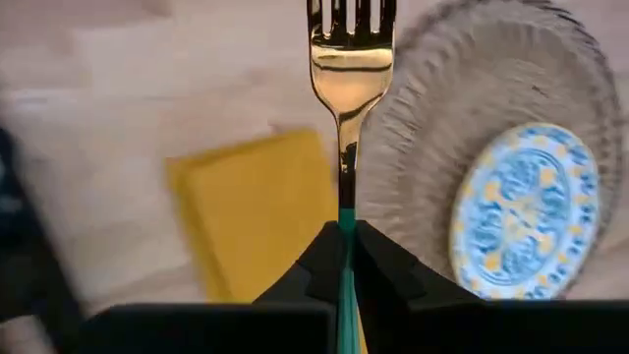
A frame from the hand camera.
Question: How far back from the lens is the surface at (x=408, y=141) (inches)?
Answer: The depth is 11.3 inches.

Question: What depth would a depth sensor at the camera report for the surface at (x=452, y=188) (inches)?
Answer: I'd say 12.1 inches.

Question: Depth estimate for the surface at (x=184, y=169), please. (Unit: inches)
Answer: Close to 9.2 inches.

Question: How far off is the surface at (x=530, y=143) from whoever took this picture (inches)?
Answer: Approximately 12.4 inches.

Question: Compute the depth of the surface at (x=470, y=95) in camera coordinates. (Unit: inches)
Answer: 11.8 inches.

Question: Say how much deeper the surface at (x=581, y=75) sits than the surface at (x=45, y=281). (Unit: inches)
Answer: I'd say 5.5 inches.

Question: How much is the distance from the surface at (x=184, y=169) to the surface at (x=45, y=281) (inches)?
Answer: Straight line: 4.4 inches.

